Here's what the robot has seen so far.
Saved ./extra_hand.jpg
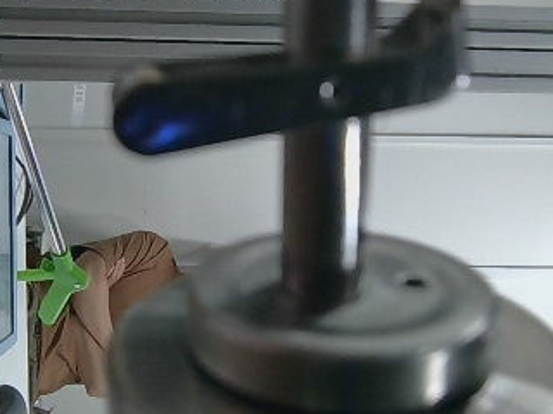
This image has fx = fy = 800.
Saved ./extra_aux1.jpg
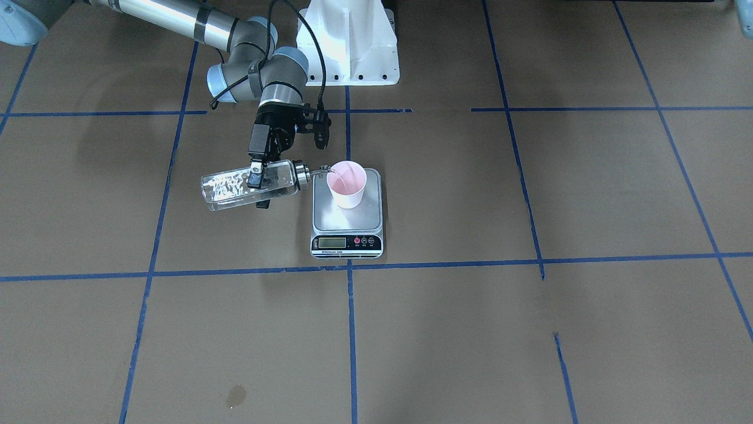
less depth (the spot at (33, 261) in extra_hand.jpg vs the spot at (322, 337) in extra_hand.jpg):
The spot at (322, 337) in extra_hand.jpg
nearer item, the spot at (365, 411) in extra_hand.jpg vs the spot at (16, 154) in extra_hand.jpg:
The spot at (365, 411) in extra_hand.jpg
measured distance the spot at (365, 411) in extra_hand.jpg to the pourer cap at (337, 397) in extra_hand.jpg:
6 mm
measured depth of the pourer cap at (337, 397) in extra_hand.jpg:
145 mm
